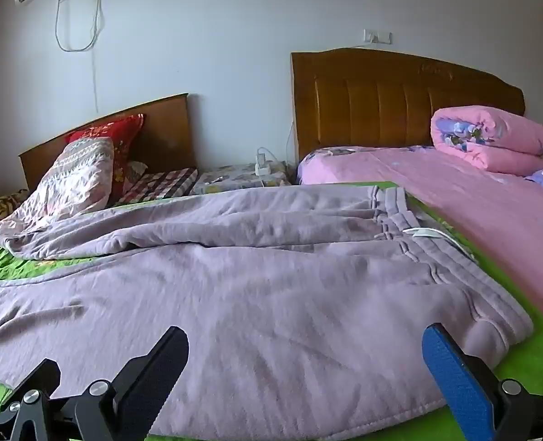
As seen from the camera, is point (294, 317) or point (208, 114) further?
point (208, 114)

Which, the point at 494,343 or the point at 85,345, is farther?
the point at 85,345

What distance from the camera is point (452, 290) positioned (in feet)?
0.683

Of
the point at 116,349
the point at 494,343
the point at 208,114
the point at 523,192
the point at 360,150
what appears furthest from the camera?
the point at 208,114

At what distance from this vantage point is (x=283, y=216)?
381 mm

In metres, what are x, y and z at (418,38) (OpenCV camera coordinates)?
(0.885, -1.217, 1.356)

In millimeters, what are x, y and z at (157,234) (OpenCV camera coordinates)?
(-162, 16, 378)

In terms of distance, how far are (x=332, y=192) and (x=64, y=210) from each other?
1153mm

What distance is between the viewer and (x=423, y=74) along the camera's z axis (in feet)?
4.471

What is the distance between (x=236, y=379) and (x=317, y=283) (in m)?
0.129

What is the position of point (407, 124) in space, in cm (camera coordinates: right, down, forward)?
(76.3, -57.7, 142.8)

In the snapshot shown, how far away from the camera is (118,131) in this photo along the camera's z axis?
1392 millimetres

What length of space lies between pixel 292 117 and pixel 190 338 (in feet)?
5.086

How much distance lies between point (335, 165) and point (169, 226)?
86.0 centimetres

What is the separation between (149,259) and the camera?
1.168 ft

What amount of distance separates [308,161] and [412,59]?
37.61 inches

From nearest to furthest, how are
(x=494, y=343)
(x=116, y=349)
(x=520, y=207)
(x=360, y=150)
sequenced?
(x=494, y=343) → (x=116, y=349) → (x=520, y=207) → (x=360, y=150)

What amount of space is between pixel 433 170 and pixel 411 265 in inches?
36.27

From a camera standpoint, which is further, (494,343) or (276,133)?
(276,133)

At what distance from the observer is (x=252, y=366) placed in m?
0.193

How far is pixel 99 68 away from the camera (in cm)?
141.1

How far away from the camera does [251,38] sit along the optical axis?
4.609 feet

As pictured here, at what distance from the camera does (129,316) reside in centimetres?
26.2
